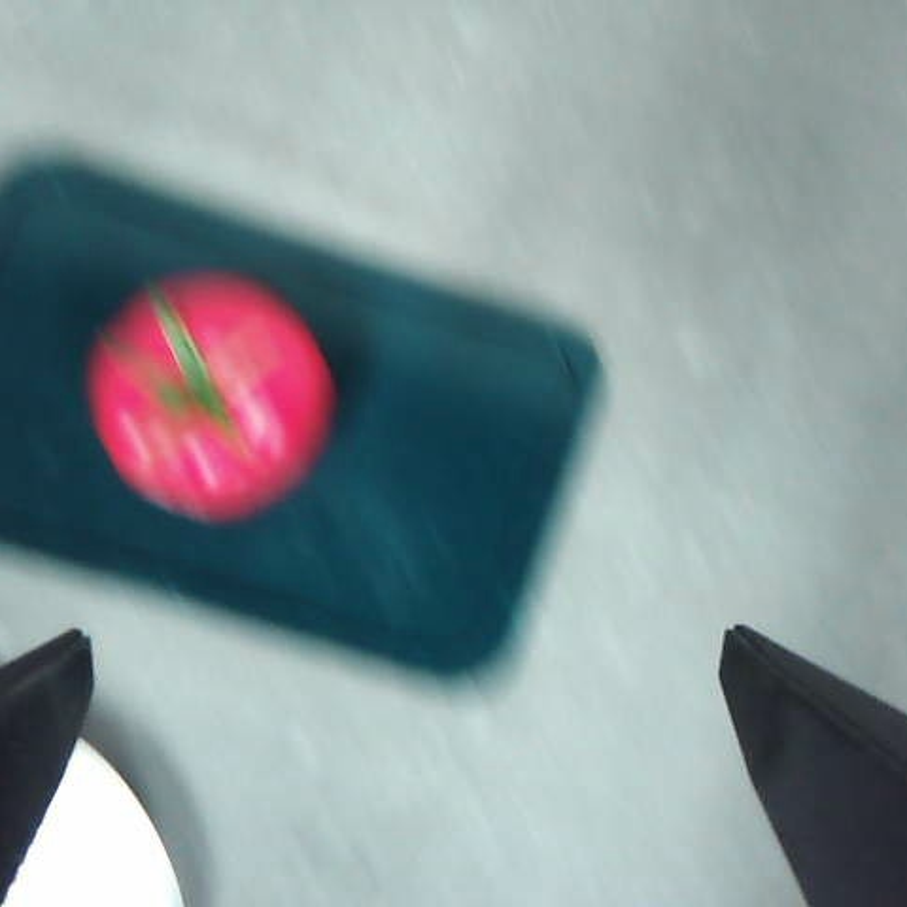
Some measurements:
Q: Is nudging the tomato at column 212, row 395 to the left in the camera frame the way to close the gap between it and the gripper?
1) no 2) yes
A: 1
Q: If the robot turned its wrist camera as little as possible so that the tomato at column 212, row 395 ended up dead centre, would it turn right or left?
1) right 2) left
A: 2
